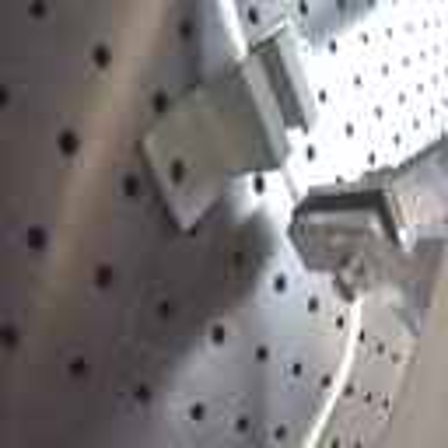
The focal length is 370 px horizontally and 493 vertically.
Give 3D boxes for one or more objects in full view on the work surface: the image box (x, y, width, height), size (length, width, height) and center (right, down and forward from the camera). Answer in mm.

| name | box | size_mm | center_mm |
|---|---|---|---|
| metal bracket | [140, 21, 178, 210] | [55, 29, 29] | [3, -25, 127] |

